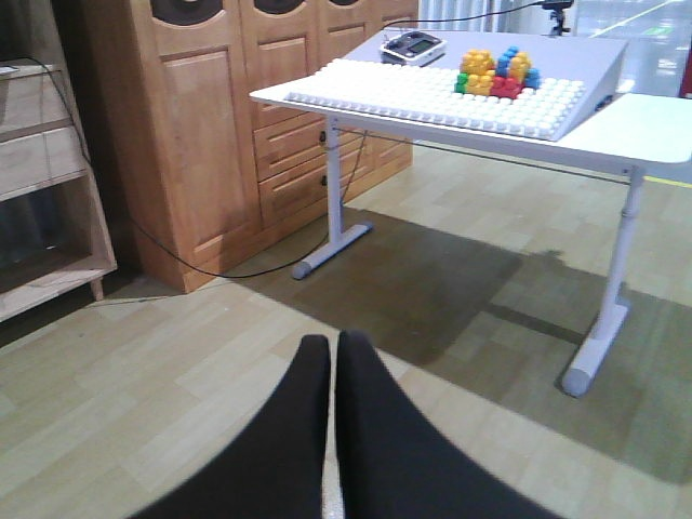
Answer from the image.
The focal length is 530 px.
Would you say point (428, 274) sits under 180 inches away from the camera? Yes
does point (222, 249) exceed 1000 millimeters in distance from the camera Yes
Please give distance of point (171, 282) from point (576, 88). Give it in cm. They're about 138 centimeters apart.
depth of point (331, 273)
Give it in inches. Maybe 76 inches.
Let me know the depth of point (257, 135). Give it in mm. The camera is 1906 millimeters from point (257, 135).
